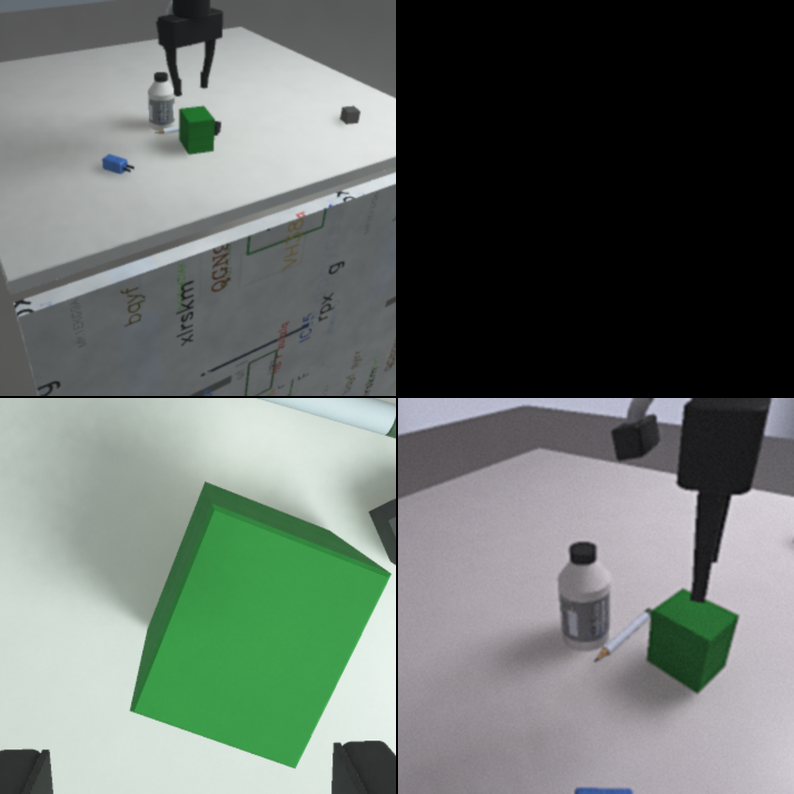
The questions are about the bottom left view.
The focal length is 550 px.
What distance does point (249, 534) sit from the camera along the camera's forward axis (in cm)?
15.7

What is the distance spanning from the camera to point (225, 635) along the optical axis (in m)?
0.165

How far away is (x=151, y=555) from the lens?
0.236 metres

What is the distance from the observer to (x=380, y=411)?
0.209m

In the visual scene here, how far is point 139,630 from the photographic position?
245mm

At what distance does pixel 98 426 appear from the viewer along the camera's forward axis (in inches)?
8.67

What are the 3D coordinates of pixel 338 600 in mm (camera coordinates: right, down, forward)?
(41, 1, 163)

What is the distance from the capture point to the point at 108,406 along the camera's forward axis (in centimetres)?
21.8

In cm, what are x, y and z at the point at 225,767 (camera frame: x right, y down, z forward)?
(1.3, 8.1, 26.6)

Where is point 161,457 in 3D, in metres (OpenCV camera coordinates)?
(-0.015, -0.057, 0.224)

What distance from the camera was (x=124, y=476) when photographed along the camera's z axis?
22.6 centimetres

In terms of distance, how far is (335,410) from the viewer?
8.23 inches

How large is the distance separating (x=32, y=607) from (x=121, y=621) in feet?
0.129
